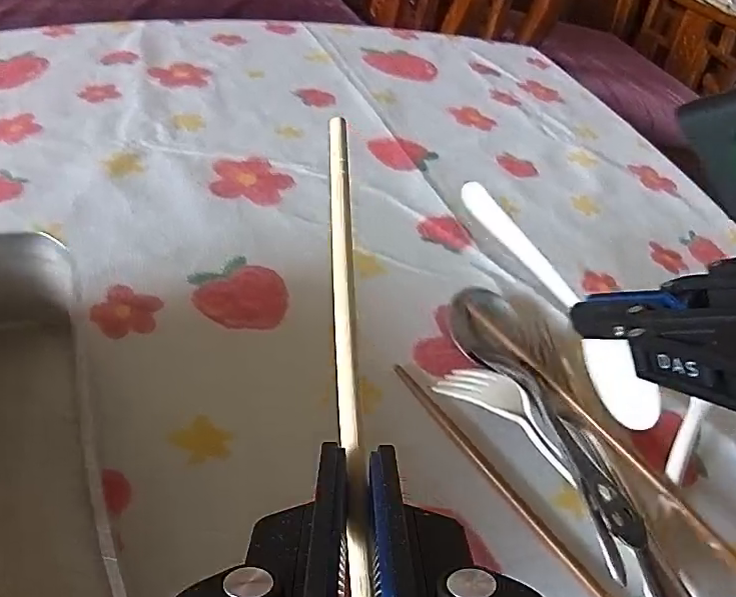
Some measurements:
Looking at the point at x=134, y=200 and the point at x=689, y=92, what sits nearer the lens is the point at x=134, y=200.
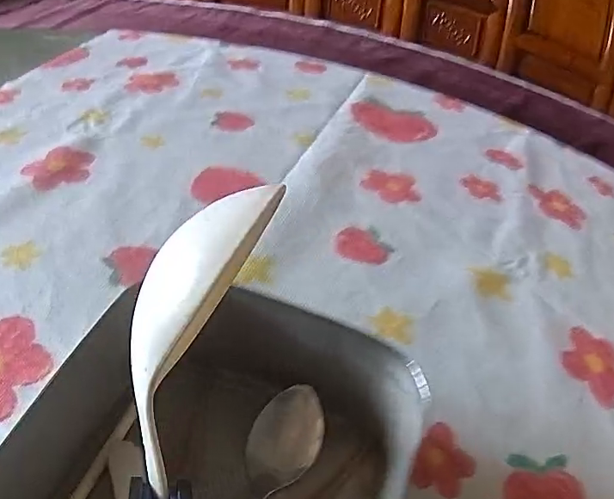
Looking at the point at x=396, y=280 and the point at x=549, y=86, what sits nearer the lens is the point at x=396, y=280.
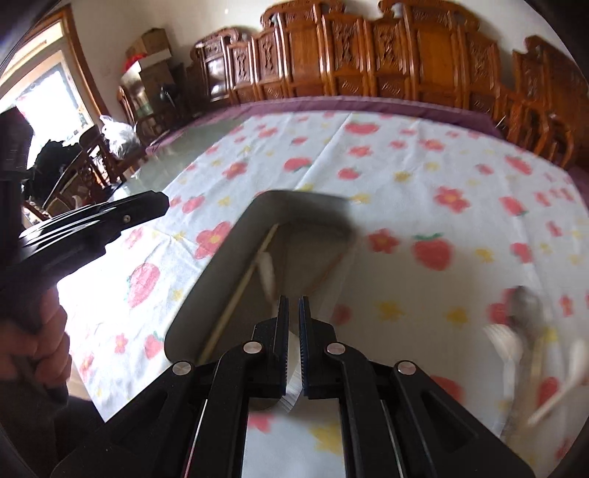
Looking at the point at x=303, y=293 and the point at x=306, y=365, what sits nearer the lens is the point at x=306, y=365.
